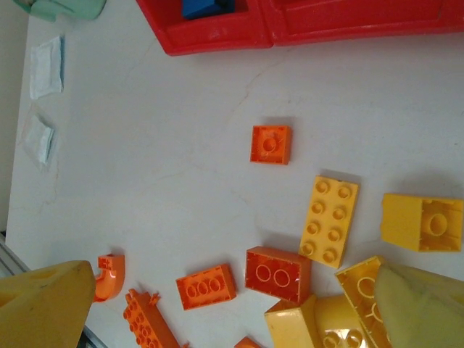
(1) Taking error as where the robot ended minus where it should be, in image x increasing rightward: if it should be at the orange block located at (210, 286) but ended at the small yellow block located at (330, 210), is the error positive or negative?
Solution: positive
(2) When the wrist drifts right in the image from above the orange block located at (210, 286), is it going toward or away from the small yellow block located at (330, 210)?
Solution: toward
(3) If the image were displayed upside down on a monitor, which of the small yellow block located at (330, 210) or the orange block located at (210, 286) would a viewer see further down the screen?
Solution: the small yellow block
